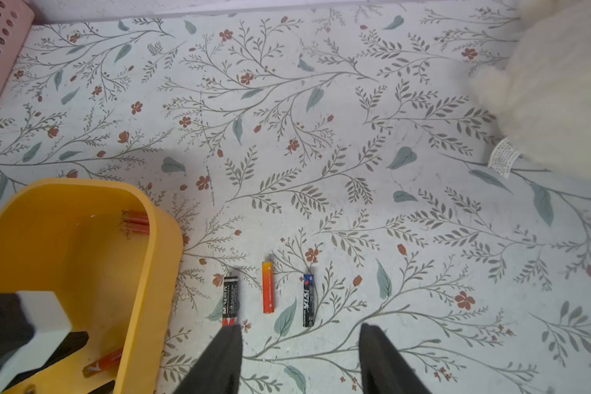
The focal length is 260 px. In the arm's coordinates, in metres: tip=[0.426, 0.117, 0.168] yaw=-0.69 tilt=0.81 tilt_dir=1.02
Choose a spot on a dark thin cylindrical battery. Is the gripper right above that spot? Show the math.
Dark thin cylindrical battery: at (309, 312)
Going straight down, the gripper lands at: (323, 312)
Error right in the image ≈ -0.013 m
Error up in the image ≈ 0.001 m
Image right, in the arm's axes = (cos(yaw), sin(yaw)) = (cos(-0.69), sin(-0.69)) = (0.771, -0.637)
Image up, in the arm's axes = (-sin(yaw), cos(yaw)) = (0.637, 0.771)
Move = error right × image right + error up × image up = -0.013 × (0.771, -0.637) + 0.001 × (0.637, 0.771) = (-0.009, 0.009) m
Goal = tip + move = (0.426, 0.117) + (-0.009, 0.009) = (0.417, 0.126) m
Distance to move = √((-0.009)² + 0.009²) = 0.013 m
Lined up (within 0.02 m)? 0.013 < 0.02, so yes
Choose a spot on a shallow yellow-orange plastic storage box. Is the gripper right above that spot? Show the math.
Shallow yellow-orange plastic storage box: at (56, 244)
Going straight down, the gripper lands at: (323, 312)
Error right in the image ≈ -0.284 m
Error up in the image ≈ 0.058 m
Image right, in the arm's axes = (cos(yaw), sin(yaw)) = (cos(-0.69), sin(-0.69)) = (0.771, -0.637)
Image up, in the arm's axes = (-sin(yaw), cos(yaw)) = (0.637, 0.771)
Move = error right × image right + error up × image up = -0.284 × (0.771, -0.637) + 0.058 × (0.637, 0.771) = (-0.182, 0.226) m
Goal = tip + move = (0.426, 0.117) + (-0.182, 0.226) = (0.244, 0.343) m
Distance to move = √((-0.182)² + 0.226²) = 0.290 m
Lined up (within 0.02 m)? 0.290 ≥ 0.02, so no
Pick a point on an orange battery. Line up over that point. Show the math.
Orange battery: at (268, 272)
Going straight down, the gripper lands at: (323, 312)
Error right in the image ≈ -0.052 m
Error up in the image ≈ 0.033 m
Image right, in the arm's axes = (cos(yaw), sin(yaw)) = (cos(-0.69), sin(-0.69)) = (0.771, -0.637)
Image up, in the arm's axes = (-sin(yaw), cos(yaw)) = (0.637, 0.771)
Move = error right × image right + error up × image up = -0.052 × (0.771, -0.637) + 0.033 × (0.637, 0.771) = (-0.019, 0.059) m
Goal = tip + move = (0.426, 0.117) + (-0.019, 0.059) = (0.407, 0.176) m
Distance to move = √((-0.019)² + 0.059²) = 0.062 m
Lined up already (within 0.02 m)? 0.062 ≥ 0.02, so no
